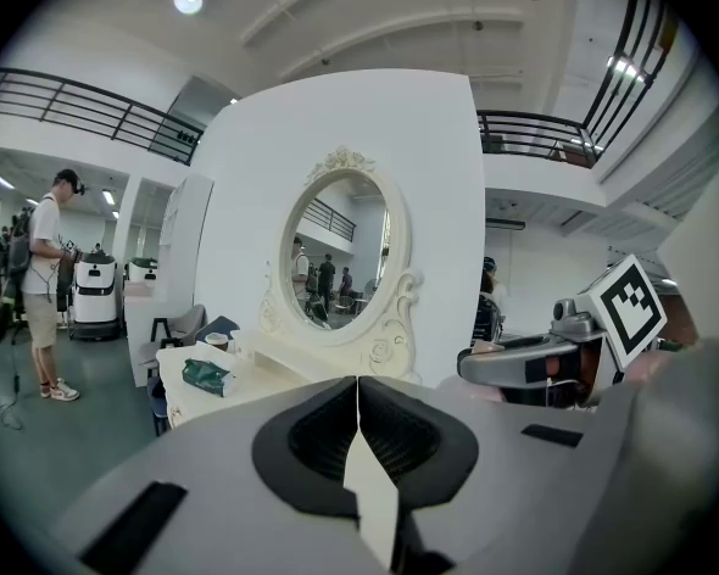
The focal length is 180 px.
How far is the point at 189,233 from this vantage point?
1.186 metres

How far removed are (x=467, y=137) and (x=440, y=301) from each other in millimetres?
531

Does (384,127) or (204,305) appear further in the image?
(204,305)

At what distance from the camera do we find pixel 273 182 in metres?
0.814

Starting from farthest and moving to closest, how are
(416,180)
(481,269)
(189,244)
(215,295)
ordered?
1. (189,244)
2. (215,295)
3. (416,180)
4. (481,269)

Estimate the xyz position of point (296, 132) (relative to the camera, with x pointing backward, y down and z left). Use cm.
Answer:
(-77.5, -83.1, 32.8)

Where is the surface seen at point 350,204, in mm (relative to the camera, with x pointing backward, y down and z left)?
(-607, -292, 31)

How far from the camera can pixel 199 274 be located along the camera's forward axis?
124.0cm

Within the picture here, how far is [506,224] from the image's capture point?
7.501 ft

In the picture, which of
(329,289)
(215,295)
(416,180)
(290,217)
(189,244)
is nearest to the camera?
(416,180)

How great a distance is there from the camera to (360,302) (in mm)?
562

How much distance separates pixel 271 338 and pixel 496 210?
3271mm

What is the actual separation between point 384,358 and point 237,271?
0.921 metres

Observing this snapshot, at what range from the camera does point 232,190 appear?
1057mm

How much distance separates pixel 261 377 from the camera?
53.9cm

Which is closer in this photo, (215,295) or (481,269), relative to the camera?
(481,269)

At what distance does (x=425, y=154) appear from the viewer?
496mm

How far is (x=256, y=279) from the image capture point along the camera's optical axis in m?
0.816

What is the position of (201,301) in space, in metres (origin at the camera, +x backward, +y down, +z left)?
(-1.181, 0.112, 1.250)

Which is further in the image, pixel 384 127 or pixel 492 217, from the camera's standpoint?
pixel 492 217

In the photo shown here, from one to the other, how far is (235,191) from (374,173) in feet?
3.485

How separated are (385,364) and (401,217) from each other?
0.409 meters

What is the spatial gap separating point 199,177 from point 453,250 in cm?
201.4
